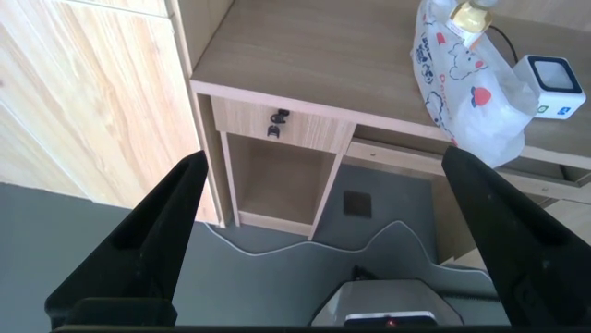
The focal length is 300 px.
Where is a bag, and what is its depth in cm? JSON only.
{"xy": [481, 103], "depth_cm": 42.6}
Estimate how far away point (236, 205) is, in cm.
96.3
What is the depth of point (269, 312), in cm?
95.3
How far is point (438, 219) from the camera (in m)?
1.143
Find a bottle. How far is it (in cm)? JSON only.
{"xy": [471, 18], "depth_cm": 49.2}
